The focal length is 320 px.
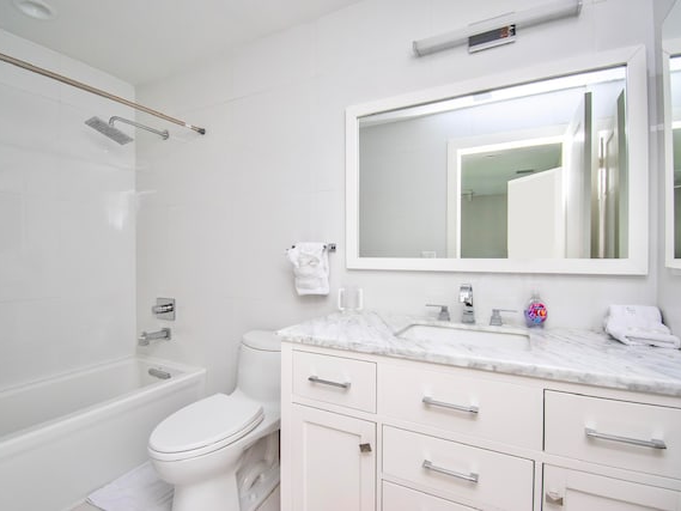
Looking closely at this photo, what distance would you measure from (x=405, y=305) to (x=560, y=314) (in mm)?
577

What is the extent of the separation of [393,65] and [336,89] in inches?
11.4

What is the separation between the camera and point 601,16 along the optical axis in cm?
112

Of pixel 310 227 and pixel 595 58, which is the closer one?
pixel 595 58

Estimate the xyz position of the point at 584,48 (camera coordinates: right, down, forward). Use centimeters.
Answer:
(88, -75, 114)

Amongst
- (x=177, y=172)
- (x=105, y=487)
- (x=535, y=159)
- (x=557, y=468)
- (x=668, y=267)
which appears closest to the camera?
(x=557, y=468)

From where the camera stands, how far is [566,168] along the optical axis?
118 cm

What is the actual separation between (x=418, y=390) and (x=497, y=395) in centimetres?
20

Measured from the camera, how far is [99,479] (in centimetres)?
146

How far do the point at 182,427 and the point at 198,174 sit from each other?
1448 millimetres

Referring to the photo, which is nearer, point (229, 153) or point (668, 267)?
point (668, 267)

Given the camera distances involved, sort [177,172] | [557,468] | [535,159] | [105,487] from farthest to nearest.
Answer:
[177,172]
[105,487]
[535,159]
[557,468]

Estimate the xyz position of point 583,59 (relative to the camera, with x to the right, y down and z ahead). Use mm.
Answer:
(868, -702, 1135)

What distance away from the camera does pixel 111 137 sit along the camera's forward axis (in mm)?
1863

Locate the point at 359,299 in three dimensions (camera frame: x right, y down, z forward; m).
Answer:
(0.09, 0.21, 1.50)

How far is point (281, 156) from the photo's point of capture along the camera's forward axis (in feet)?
5.63

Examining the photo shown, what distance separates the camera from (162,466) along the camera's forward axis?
3.59 feet

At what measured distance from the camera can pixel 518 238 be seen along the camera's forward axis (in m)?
1.24

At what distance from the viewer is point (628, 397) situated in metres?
0.71

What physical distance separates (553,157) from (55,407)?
9.20 ft

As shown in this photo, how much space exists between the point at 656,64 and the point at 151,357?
293 centimetres

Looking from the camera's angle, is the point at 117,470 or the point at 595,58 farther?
the point at 117,470

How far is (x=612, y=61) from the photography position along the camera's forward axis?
1.10 m
